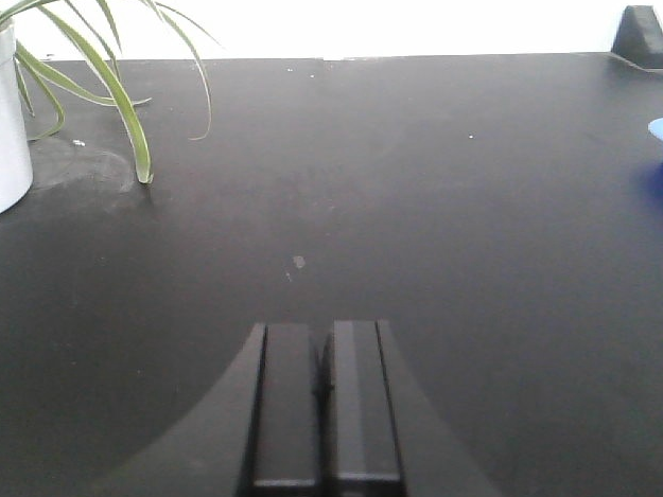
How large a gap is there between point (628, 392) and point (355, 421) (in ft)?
0.86

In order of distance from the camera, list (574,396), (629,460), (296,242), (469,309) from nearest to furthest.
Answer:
(629,460)
(574,396)
(469,309)
(296,242)

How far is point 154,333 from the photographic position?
32.0cm

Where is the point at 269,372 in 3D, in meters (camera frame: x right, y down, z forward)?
(-0.012, 0.024, 0.101)

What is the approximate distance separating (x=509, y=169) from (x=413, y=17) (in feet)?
1.29

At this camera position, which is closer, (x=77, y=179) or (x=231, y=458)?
(x=231, y=458)

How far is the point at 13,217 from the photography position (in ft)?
1.37

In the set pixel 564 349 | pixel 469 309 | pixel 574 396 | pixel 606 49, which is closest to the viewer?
pixel 574 396

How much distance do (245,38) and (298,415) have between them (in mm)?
779

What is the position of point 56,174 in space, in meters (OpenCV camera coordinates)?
(-0.253, -0.069, 0.477)

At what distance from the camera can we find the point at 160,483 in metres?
0.07

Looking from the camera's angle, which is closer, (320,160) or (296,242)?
(296,242)

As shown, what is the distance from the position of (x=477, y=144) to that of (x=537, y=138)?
0.07m

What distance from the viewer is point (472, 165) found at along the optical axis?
1.668 ft

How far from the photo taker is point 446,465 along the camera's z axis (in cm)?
7.5

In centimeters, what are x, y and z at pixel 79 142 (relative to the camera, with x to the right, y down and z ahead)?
(-26.1, -11.0, 53.5)

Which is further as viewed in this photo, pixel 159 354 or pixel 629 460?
pixel 159 354

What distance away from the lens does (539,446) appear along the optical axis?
265mm

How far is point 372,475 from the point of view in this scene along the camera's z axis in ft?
0.25

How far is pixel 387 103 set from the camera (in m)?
0.64

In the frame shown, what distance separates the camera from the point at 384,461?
8.0 cm

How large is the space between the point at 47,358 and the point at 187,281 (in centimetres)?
9.5
